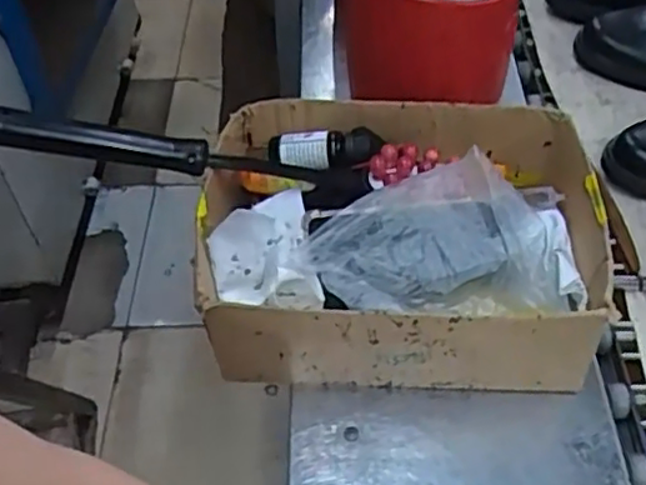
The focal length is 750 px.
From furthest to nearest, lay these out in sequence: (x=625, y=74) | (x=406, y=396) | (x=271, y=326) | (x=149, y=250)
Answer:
(x=149, y=250) > (x=625, y=74) > (x=406, y=396) > (x=271, y=326)

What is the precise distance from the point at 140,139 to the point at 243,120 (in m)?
0.093

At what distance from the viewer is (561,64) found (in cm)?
80.5

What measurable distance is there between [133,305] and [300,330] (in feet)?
3.407

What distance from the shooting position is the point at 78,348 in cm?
143.5

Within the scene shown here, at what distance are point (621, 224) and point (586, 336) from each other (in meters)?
0.247

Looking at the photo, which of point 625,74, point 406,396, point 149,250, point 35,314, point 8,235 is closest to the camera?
point 406,396

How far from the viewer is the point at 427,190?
537 mm

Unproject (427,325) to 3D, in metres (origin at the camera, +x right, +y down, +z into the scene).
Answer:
(0.066, 0.052, 0.466)

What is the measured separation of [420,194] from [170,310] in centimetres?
100.0

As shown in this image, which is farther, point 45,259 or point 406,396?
point 45,259

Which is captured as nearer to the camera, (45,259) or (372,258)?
(372,258)

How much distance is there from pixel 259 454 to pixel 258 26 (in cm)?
73.6

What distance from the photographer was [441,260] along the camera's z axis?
0.510 m

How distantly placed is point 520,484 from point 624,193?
0.321m

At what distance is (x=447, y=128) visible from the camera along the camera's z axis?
59.4 centimetres

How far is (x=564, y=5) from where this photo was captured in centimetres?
86.6

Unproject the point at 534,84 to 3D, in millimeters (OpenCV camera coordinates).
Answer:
(235, -176, 824)

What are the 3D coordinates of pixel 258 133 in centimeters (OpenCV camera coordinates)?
(-5.3, -9.0, 61.9)

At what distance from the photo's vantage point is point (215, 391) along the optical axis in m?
1.406

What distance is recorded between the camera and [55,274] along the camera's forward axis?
4.394 ft

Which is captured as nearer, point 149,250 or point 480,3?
point 480,3

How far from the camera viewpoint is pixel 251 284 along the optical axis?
0.541 metres
